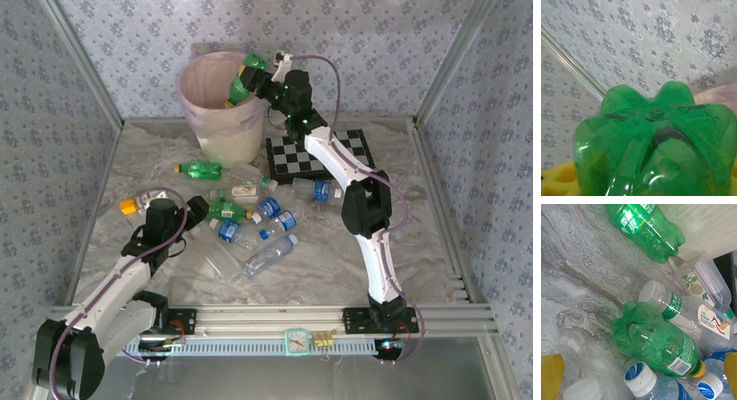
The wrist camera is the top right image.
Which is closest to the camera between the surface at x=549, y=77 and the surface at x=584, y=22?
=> the surface at x=584, y=22
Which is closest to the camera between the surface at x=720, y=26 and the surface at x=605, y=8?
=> the surface at x=720, y=26
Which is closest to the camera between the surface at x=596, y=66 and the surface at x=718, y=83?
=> the surface at x=718, y=83
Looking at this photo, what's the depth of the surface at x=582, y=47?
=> approx. 513 millimeters
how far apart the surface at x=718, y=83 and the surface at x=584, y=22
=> approx. 351 millimeters
